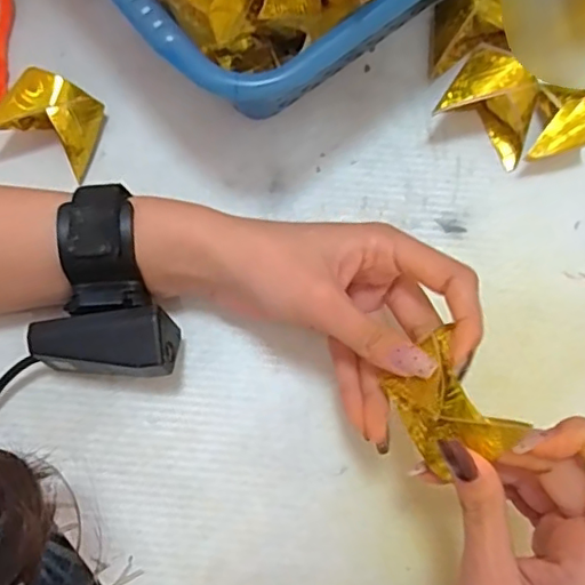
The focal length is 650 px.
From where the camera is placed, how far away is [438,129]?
0.39 m

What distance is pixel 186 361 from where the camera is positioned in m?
0.35

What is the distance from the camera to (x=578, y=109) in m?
0.36

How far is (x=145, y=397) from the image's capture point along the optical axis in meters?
0.35

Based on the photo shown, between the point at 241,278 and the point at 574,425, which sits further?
the point at 241,278

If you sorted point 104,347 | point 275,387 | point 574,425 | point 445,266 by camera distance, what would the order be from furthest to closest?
point 275,387 > point 104,347 > point 445,266 > point 574,425

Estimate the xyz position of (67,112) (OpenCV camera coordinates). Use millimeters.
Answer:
(-125, -100, 365)

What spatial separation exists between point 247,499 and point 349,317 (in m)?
0.12

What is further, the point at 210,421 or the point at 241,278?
the point at 210,421

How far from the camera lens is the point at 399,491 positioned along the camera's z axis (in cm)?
33.8

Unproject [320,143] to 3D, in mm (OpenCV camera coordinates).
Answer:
(17, -88, 387)

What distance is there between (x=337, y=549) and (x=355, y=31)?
255 millimetres

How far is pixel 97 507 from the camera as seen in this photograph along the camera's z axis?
0.34 meters

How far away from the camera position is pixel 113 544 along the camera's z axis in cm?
33.2

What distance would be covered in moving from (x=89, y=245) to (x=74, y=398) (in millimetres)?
98

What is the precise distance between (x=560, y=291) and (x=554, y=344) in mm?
30

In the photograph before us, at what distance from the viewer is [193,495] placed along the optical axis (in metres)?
0.34

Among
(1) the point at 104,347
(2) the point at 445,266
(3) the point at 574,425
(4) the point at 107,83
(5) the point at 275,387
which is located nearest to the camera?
(3) the point at 574,425

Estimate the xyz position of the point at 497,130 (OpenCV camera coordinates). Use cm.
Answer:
(12.2, -9.6, 38.9)

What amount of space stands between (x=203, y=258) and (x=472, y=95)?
174 mm

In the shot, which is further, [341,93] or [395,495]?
[341,93]

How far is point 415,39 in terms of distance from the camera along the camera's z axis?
40.4cm

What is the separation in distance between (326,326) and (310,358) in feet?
0.22
